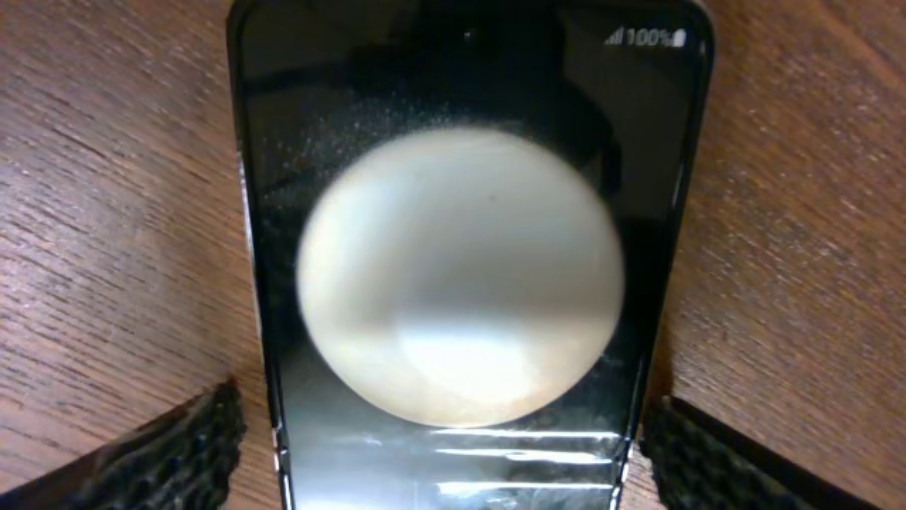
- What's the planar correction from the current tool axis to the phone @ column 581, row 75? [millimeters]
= right 21 and up 66
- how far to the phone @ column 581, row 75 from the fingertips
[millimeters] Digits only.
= 69
